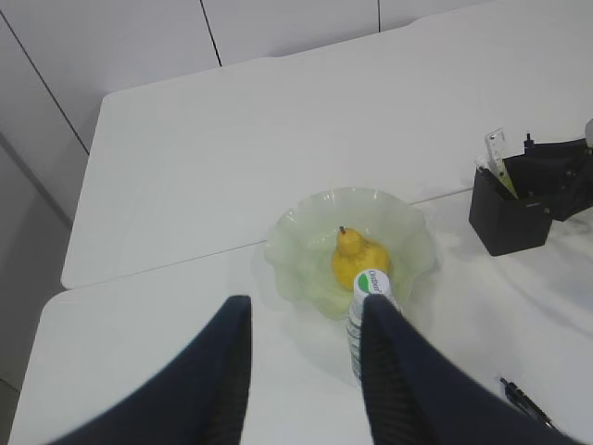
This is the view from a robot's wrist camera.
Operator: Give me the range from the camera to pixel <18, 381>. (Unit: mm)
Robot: 1164 mm.
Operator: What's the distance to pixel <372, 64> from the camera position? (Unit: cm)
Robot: 101.3 cm.
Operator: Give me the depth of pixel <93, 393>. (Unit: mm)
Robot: 561 mm.
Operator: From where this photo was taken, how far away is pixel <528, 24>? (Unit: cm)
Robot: 102.0 cm.
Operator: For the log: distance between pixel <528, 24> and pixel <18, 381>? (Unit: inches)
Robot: 58.7 in.
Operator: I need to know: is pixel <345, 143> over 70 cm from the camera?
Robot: Yep.
